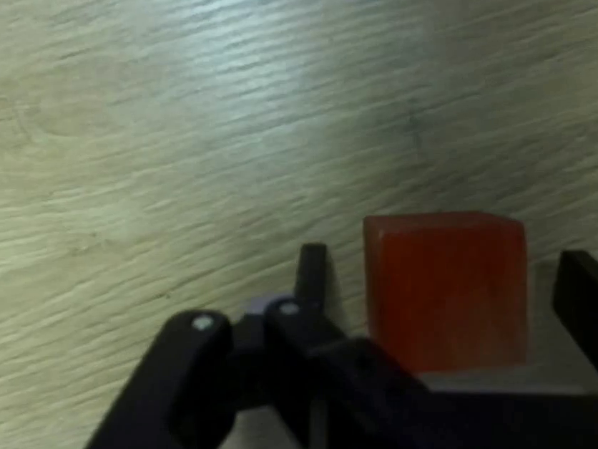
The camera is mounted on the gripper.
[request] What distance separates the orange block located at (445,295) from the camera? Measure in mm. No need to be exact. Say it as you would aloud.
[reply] one hundred forty-five millimetres
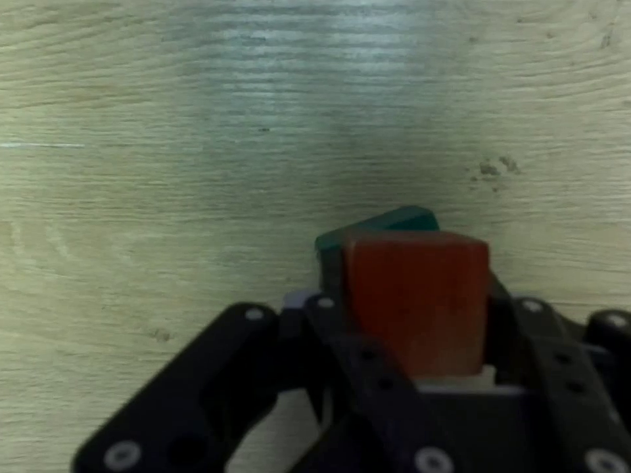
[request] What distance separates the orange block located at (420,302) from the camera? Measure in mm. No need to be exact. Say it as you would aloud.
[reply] one hundred forty-three millimetres
